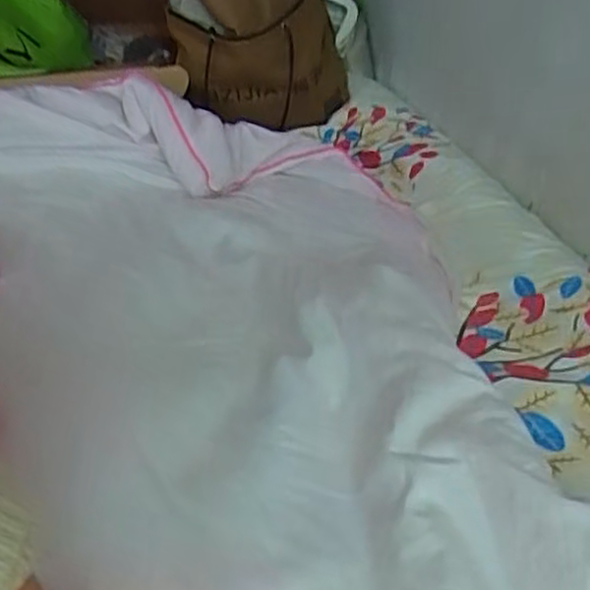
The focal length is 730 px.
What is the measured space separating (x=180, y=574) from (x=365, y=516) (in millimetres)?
155

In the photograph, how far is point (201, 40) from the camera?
3.960ft

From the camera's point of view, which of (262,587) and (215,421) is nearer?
(262,587)

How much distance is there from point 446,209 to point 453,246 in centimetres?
7.4

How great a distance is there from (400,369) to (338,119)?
0.720 m

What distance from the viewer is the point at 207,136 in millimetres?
1180

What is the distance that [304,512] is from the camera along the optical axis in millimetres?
626

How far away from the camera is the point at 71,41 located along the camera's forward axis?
4.394ft

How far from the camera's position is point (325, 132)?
1.298 metres

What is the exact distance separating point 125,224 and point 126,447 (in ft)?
1.470

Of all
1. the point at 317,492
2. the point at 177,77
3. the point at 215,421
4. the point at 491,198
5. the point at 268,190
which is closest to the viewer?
the point at 317,492

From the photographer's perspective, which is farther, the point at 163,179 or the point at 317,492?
the point at 163,179

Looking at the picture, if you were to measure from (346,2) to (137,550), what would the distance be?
45.78 inches

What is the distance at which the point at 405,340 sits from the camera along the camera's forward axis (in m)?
0.689

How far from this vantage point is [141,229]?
3.413 ft

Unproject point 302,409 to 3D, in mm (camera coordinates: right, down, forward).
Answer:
(7, 110, 702)

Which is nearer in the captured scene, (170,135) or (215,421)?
(215,421)

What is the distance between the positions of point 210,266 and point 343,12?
77.1cm

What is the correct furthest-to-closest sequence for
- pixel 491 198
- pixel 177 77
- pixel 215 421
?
pixel 177 77
pixel 491 198
pixel 215 421

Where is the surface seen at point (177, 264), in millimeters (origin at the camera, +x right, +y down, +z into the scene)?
(-155, -41, 951)

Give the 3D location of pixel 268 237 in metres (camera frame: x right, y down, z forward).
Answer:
(-0.036, -0.078, 0.984)

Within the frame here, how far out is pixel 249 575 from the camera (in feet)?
1.896

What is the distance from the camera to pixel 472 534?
556 mm
